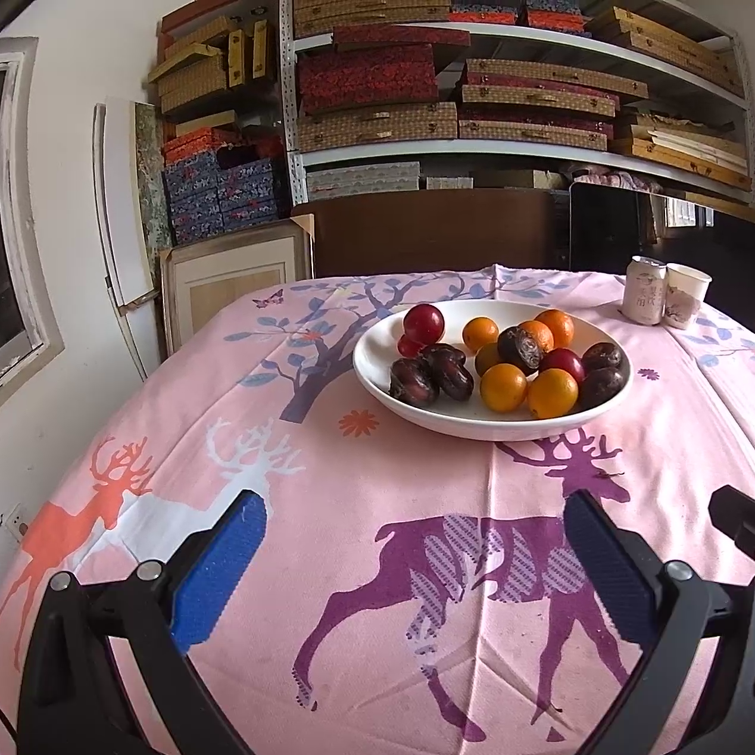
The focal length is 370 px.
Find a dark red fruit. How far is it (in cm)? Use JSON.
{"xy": [424, 323], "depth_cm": 36.3}
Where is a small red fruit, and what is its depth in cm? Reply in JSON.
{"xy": [562, 358], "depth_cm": 28.3}
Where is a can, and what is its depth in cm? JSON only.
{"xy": [642, 305], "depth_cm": 43.2}
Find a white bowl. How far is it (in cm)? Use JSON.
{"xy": [507, 426], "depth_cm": 22.4}
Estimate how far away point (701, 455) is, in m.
0.227
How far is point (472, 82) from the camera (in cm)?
87.8
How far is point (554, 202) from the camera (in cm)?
104.7
